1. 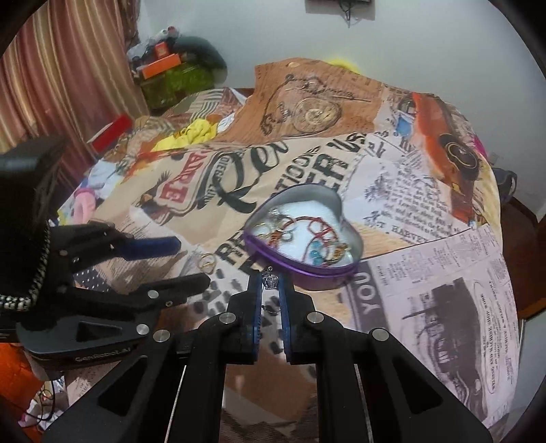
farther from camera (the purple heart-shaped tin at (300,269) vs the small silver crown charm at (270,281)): the purple heart-shaped tin
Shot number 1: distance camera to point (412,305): 0.142m
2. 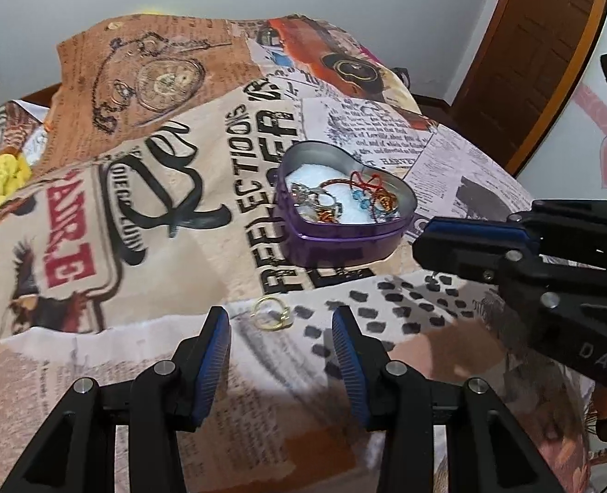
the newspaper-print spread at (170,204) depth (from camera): 0.199m
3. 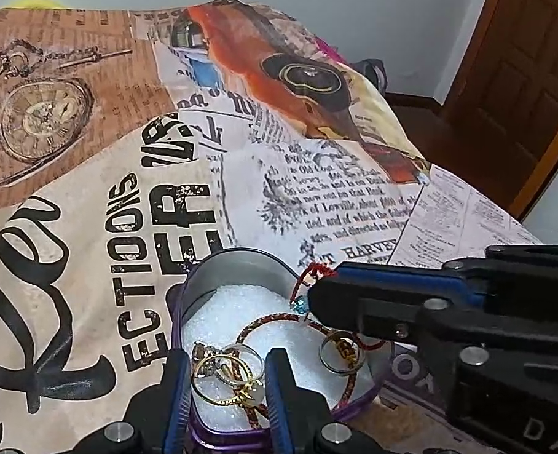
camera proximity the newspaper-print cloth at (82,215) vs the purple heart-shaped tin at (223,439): the purple heart-shaped tin
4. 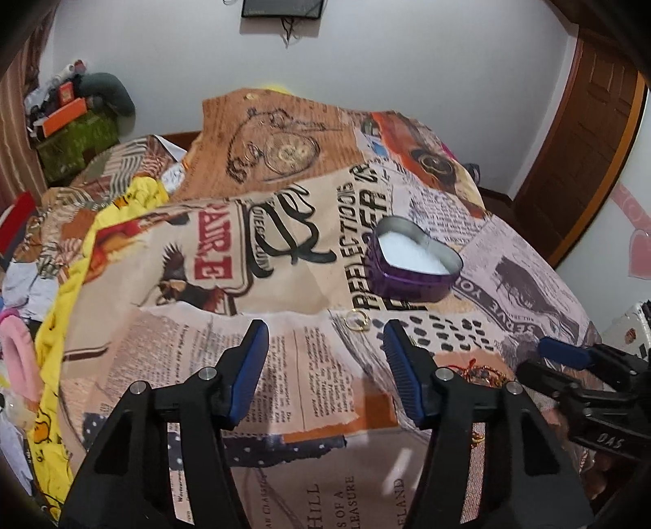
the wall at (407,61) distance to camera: 1.032m
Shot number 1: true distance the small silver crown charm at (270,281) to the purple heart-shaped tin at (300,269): 0.040m
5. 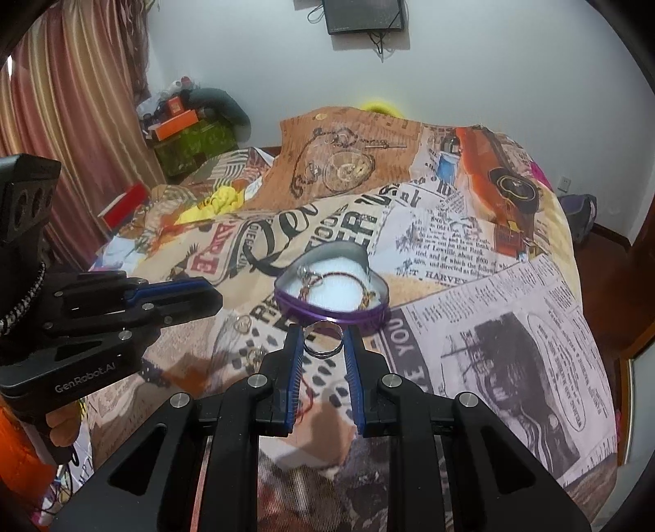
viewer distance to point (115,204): 0.898m
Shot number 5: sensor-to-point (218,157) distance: 1.086m
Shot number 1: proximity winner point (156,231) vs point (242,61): point (156,231)
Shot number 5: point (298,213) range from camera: 0.383m
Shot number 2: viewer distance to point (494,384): 0.121m
